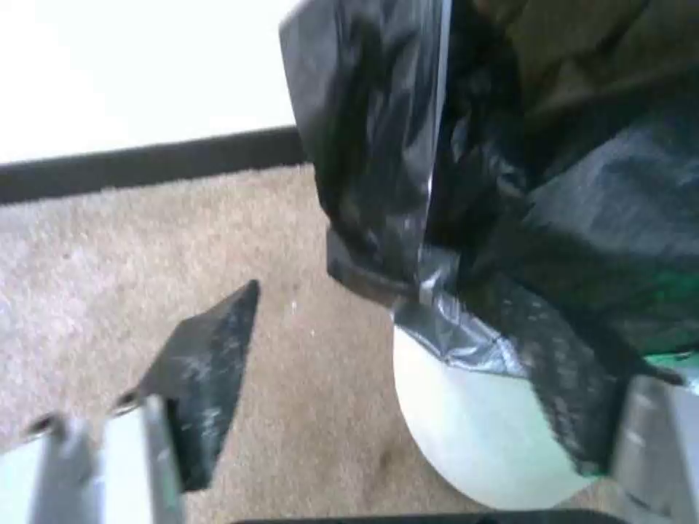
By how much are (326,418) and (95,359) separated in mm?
265

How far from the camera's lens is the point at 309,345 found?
40.7 cm

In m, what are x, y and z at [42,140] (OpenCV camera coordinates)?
(-0.451, -0.138, 0.511)

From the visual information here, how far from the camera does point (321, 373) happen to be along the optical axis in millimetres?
390

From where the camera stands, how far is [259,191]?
544mm

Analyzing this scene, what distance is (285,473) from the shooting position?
339mm

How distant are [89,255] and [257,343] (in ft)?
0.881

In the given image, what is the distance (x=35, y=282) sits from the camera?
450 millimetres

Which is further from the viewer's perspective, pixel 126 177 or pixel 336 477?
pixel 126 177

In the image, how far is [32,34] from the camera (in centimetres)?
42.9

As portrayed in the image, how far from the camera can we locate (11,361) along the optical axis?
1.284 ft

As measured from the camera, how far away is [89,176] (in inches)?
21.47

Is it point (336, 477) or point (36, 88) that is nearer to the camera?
point (336, 477)

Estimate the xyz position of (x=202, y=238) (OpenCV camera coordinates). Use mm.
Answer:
(-206, -28, 491)

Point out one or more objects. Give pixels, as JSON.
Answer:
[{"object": "trash bin", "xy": [466, 429]}, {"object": "trash bag", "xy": [510, 181]}]

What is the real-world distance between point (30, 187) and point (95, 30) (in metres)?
0.248

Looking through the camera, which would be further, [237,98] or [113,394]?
[237,98]

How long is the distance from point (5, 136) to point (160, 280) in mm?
297
